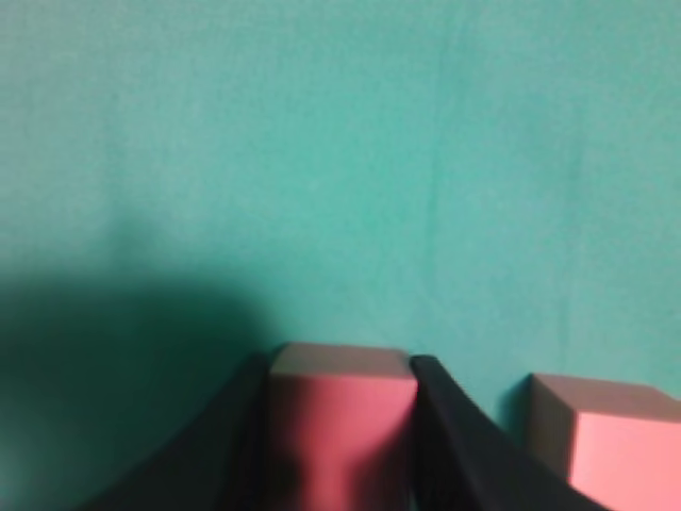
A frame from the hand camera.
1. How far off is the point at 627,491 from whoever took this picture in inches? A rough figure will do. Say it as you would aloud.
four inches
2. What's the z-distance of the held cube located at 341,427 from the camera in inches? A rough figure will do. Say it as you would aloud.
four inches
3. How far is the point at 361,34 located from the point at 640,455 in inches? A rough figure will do. Say it as you would aloud.
five inches
4. I'd like the distance from the camera to the point at 481,101. In inches, please. A rough figure will do. Say it as you would aloud.
five inches
5. Quick one: depth of the point at 640,455 in inches? A rough figure will do. Say it as you would aloud.
four inches
